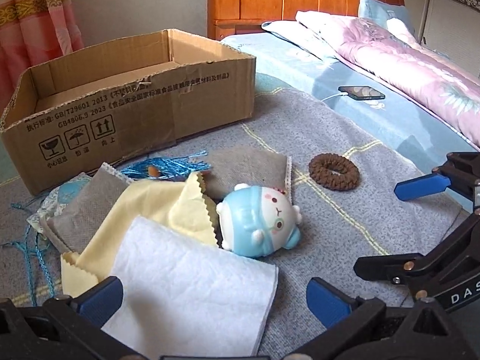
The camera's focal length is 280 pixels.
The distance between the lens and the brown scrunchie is 24.7 cm.
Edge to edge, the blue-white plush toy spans 5.3 cm.
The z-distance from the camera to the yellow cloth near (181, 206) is 18.5 cm.
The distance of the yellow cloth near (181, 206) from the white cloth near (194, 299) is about 6.2 cm.
